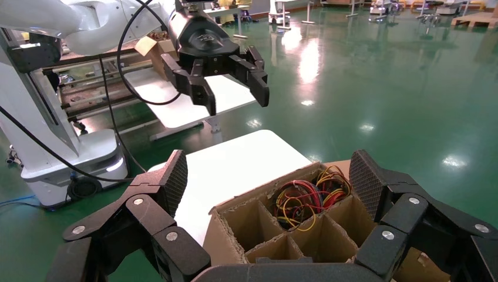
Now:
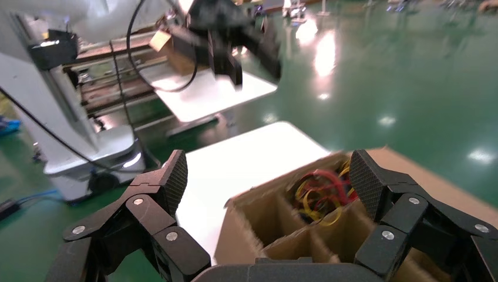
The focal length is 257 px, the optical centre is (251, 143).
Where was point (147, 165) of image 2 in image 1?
[130, 170]
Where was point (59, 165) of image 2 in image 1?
[37, 169]
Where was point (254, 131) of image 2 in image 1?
[238, 139]
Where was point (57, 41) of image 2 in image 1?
[38, 43]
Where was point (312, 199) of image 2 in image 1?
[290, 207]
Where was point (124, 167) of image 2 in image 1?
[106, 172]
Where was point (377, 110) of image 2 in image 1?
[358, 118]
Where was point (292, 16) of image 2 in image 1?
[277, 23]
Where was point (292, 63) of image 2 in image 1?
[277, 69]
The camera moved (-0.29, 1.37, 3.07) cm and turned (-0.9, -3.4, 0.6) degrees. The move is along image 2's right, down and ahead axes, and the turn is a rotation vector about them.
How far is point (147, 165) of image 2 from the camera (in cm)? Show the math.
Match in image 1: (130, 170)
Lens distortion: small
Without the rotation = (130, 170) rotated by (0.9, 3.4, -0.6) degrees = (149, 166)
Disparity in x = 149 − 147 = 2 px, too small to triangulate
Depth ≈ 203.1 cm
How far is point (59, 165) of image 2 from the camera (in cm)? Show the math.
Match in image 1: (37, 169)
Lens distortion: small
Without the rotation = (37, 169) rotated by (0.9, 3.4, -0.6) degrees = (62, 166)
Disparity in x = 62 − 59 = 3 px, too small to triangulate
Depth ≈ 165.9 cm
